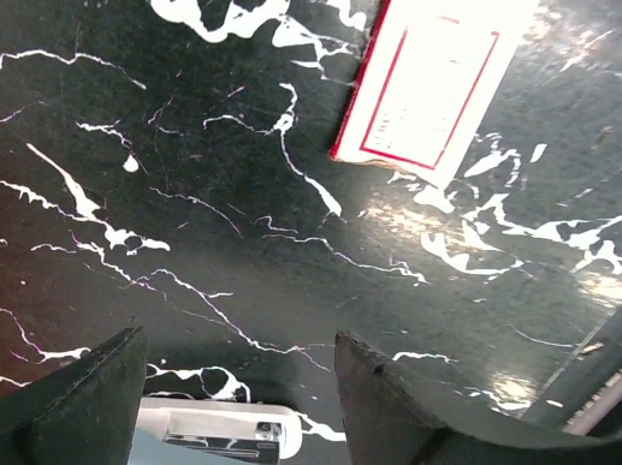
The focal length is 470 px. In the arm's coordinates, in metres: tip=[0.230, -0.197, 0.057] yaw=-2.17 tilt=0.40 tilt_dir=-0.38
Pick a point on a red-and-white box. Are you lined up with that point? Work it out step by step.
Red-and-white box: pixel (444, 40)
Where the gripper would land: (250, 273)
Gap right in the picture ~ 0.055 m
Gap up in the picture ~ 0.086 m
Picture right, in the arm's axes = (cos(yaw), sin(yaw)) = (cos(-2.17), sin(-2.17)) = (-0.564, -0.826)
Picture up, in the arm's axes = (-sin(yaw), cos(yaw)) = (0.826, -0.564)
Move = gap right * picture right + gap up * picture up = 0.055 * (-0.564, -0.826) + 0.086 * (0.826, -0.564) = (0.040, -0.094) m
Target = tip + move = (0.230, -0.197) + (0.040, -0.094) = (0.270, -0.291) m
Distance to move = sqrt(0.040**2 + (-0.094)**2) = 0.102 m
Lined up (within 0.02 m)? 0.102 >= 0.02, so no
